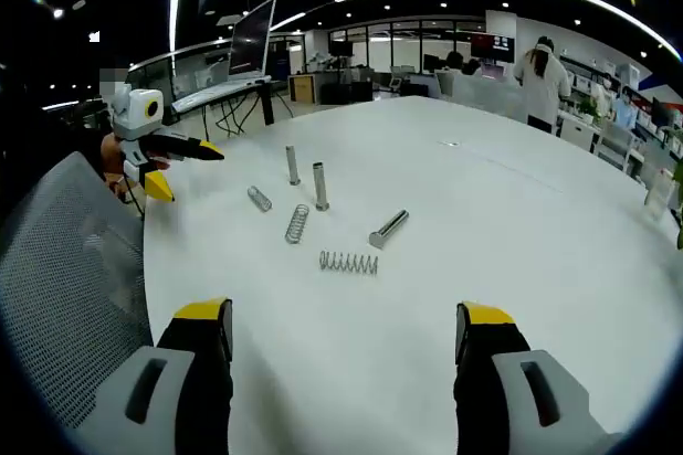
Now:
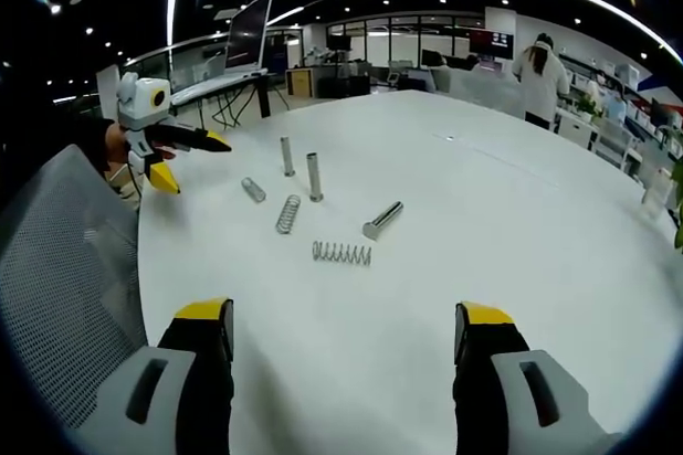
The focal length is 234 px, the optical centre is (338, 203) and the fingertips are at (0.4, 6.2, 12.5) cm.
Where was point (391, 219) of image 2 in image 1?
[397, 227]
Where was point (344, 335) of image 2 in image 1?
[349, 341]
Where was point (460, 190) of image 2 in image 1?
[463, 197]
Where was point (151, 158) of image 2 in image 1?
[146, 167]
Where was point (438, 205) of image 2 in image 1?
[442, 213]
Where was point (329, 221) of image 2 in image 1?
[336, 230]
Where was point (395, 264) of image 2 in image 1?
[401, 272]
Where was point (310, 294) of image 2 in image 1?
[316, 302]
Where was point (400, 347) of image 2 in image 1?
[404, 353]
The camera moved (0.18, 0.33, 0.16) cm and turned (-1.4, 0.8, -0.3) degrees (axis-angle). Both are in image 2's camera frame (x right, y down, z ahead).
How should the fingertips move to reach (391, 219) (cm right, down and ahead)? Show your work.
Match in image 1: (397, 227)
Lens distortion: small
Corrected for the turn = (397, 227) rotated by (1.4, -0.8, 0.3) degrees = (393, 221)
Shift in x = 393 - 391 = 2 px, too small to triangulate
Depth by eye ≈ 24.7 cm
Right of the camera = (x - centre x) · depth / focal length = (391 - 338) · 24.7 / 234 = 5.6 cm
Down from the camera = (y - centre y) · depth / focal length = (219 - 203) · 24.7 / 234 = 1.7 cm
From the fingertips = (right, down, depth) - fingertips = (5.6, 1.7, 24.7) - (0.4, 6.2, 12.5) = (5.2, -4.5, 12.2) cm
Between the fingers? no
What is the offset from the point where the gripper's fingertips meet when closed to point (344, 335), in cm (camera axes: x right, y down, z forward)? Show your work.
Match in image 1: (349, 341)
Lens distortion: too large to triangulate
Depth by eye ≈ 14.5 cm
Right of the camera ≈ 0.4 cm
Down from the camera ≈ 9.2 cm
From the fingertips = (right, down, depth) - fingertips = (0.4, 9.2, 14.5) - (0.4, 6.2, 12.5) = (0.0, 3.0, 2.0) cm
Between the fingers? no
